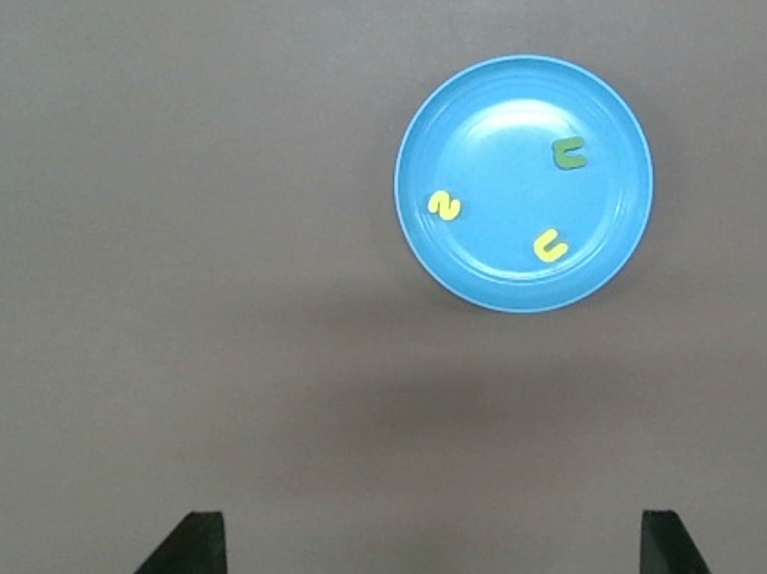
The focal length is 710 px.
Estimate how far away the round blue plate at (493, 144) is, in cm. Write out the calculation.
Physical span ≈ 20.0 cm
Edge pixels: (433, 93), (615, 275)
Apparent span = √((615 − 433)² + (275 − 93)²) = 257 px
Depth = focal length × physical span ÷ apparent span = 710 × 20.0 ÷ 257 = 55.3 cm
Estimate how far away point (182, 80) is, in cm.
54.8
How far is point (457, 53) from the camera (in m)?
0.545
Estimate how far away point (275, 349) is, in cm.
58.9
